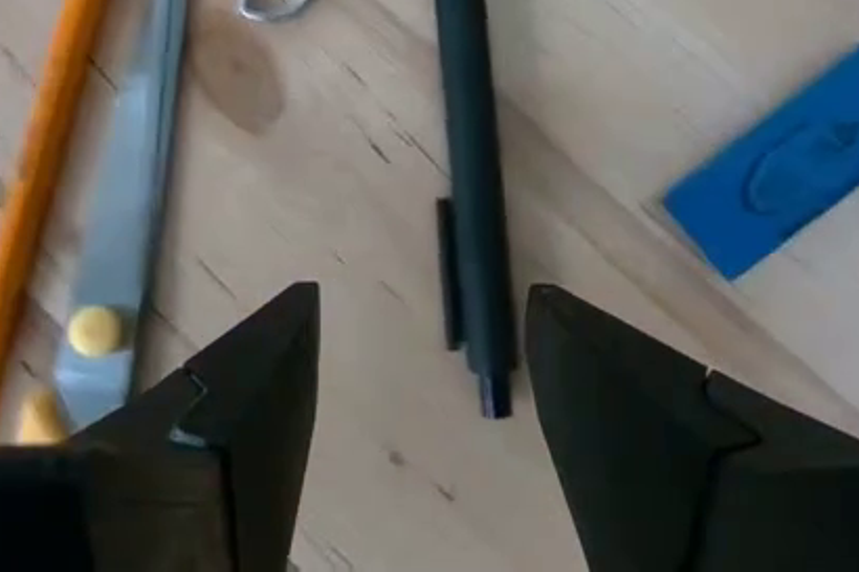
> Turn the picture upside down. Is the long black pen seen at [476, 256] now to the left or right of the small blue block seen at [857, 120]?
right
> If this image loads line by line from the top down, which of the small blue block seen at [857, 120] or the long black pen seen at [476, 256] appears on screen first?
the small blue block
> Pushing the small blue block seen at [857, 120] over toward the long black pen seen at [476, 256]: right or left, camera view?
left
